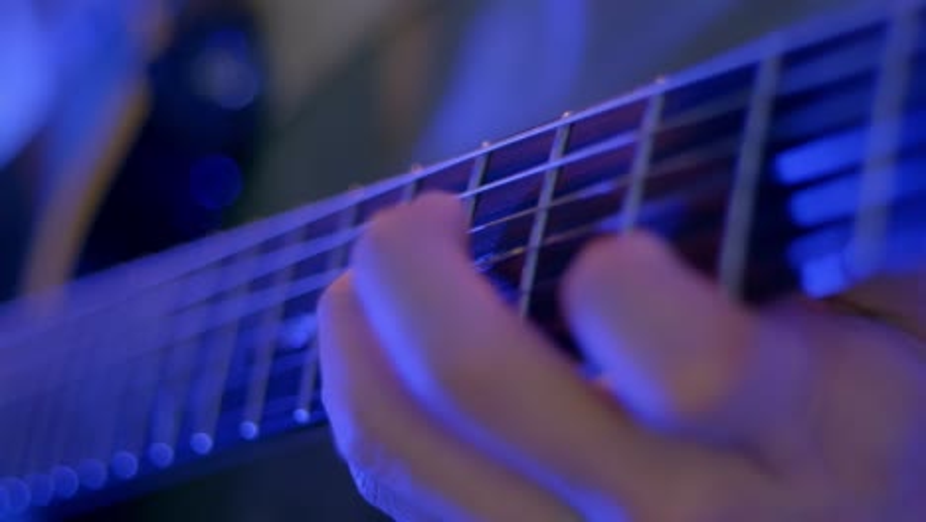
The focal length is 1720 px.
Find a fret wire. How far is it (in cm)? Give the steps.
Location: (883, 145)
Edge pixels: (861, 275), (905, 6)
Size in the image = √((905 − 861)² + (275 − 6)²) = 273 px
Actual size ≈ 4.4 cm
Depth = focal length × actual size / size in the image = 1720 × 4.4 / 273 = 27.7 cm
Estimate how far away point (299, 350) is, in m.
0.40
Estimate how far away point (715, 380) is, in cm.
26.7
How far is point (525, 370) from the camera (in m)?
0.29
